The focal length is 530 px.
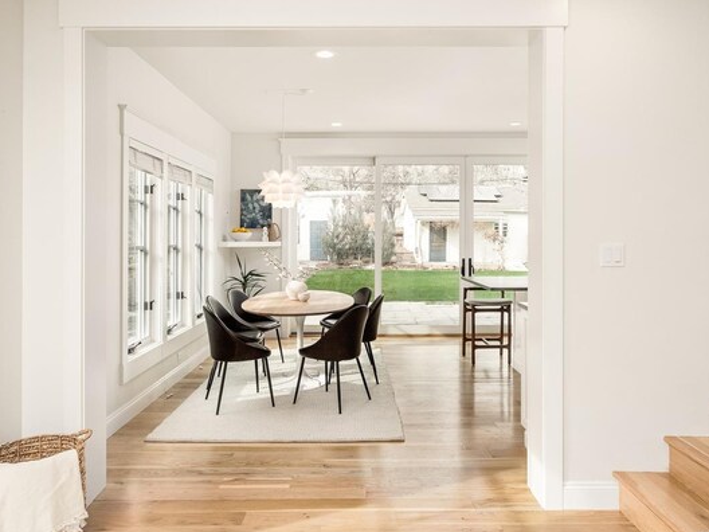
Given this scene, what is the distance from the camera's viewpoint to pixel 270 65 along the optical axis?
408 cm

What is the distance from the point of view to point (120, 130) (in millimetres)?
3560

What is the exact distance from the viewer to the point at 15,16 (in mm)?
2301

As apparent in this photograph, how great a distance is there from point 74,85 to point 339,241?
15.3 feet

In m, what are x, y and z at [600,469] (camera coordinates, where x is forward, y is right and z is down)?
(2.44, 1.14, 0.94)

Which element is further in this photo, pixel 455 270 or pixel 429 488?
pixel 455 270

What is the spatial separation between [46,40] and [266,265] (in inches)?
173

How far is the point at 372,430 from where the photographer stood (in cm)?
340

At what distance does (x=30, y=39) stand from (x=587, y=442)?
3139 millimetres

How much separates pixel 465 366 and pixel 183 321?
2791mm

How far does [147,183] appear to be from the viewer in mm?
4102

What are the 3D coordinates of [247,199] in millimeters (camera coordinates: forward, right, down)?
(6625, -1346, -839)

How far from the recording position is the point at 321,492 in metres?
2.61

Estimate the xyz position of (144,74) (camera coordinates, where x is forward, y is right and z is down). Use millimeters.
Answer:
(3928, -1574, -1433)

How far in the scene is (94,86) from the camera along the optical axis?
2483 millimetres

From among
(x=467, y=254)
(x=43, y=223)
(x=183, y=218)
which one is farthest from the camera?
(x=467, y=254)

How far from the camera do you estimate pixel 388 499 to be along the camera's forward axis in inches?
100

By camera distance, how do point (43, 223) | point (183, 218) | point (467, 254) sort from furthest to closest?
point (467, 254), point (183, 218), point (43, 223)

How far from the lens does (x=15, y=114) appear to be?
2.31 m

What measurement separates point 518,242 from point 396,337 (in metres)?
2.05

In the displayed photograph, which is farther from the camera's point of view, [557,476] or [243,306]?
[243,306]

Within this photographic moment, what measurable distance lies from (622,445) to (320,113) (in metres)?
4.35

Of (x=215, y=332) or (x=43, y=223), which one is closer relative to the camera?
(x=43, y=223)
